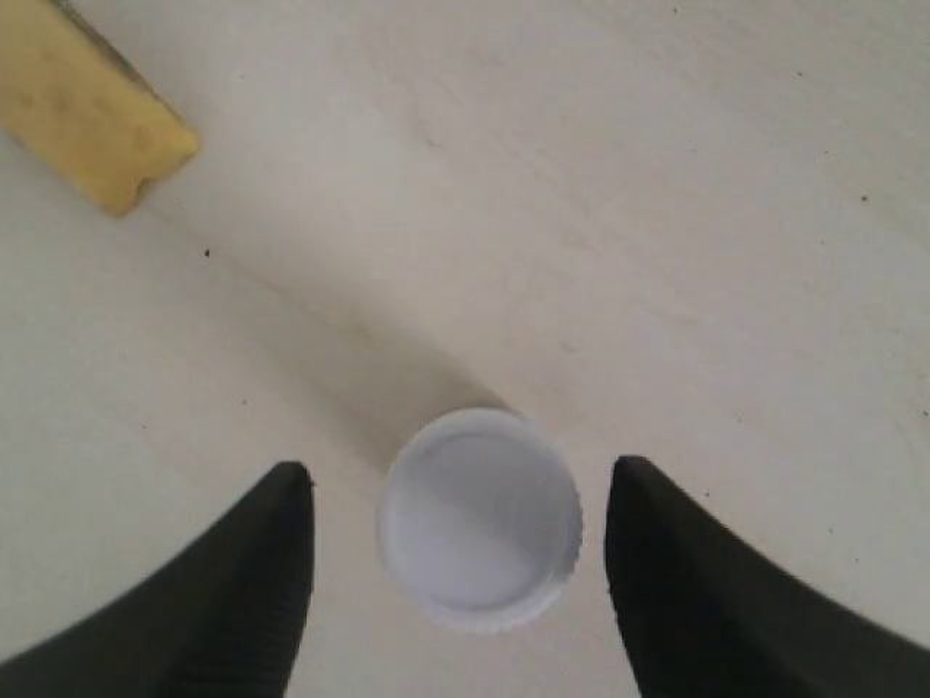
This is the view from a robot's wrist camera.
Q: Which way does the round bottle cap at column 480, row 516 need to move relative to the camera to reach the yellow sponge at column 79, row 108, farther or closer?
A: Farther.
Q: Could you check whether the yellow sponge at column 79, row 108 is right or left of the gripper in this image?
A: Left.
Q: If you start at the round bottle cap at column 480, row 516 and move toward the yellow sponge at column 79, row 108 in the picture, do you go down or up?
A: Up.
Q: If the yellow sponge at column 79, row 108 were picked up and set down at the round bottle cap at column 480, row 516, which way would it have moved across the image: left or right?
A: Right.
